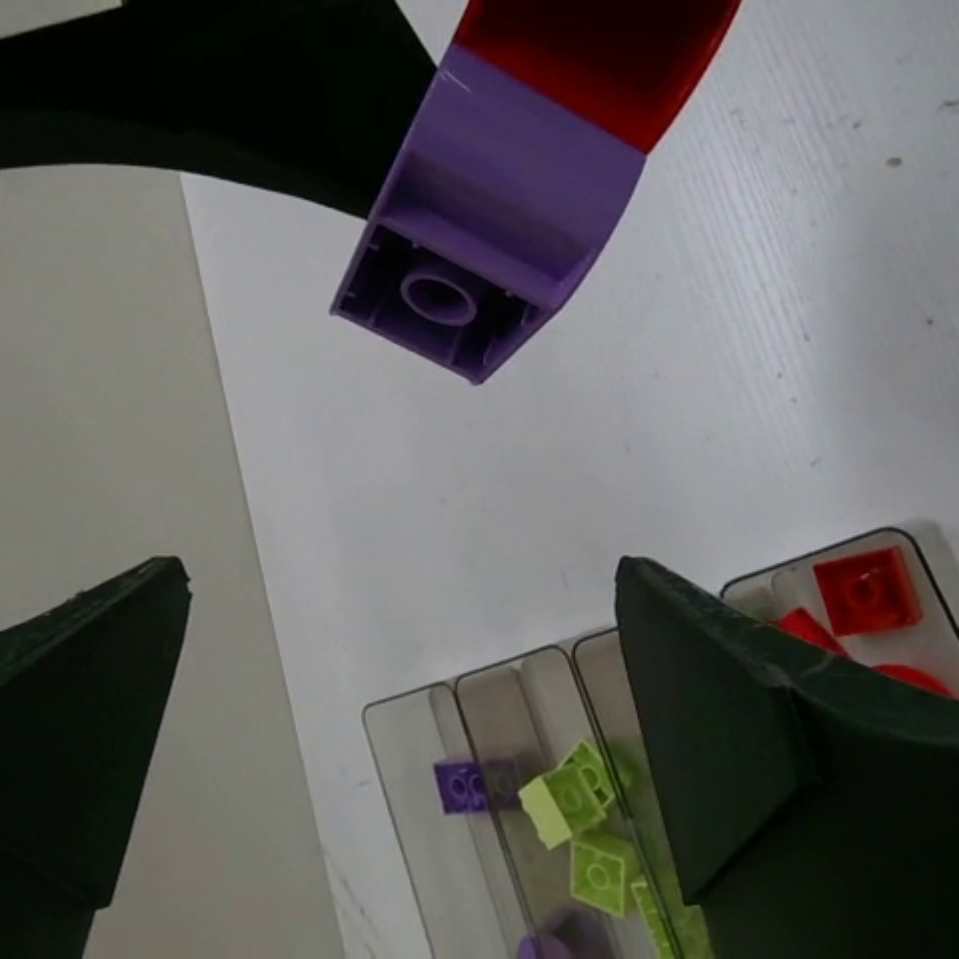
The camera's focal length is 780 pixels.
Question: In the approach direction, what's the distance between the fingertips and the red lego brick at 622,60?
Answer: 3.0 centimetres

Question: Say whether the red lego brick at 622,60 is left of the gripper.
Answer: Nope

